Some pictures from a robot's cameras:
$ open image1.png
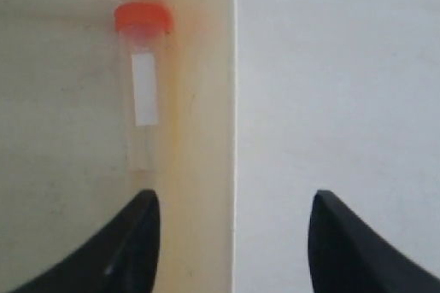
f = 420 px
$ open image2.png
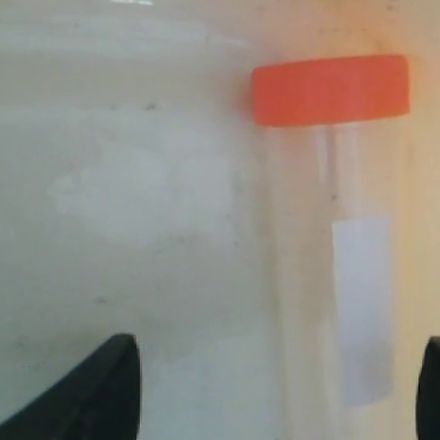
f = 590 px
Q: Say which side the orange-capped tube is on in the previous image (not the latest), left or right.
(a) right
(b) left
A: b
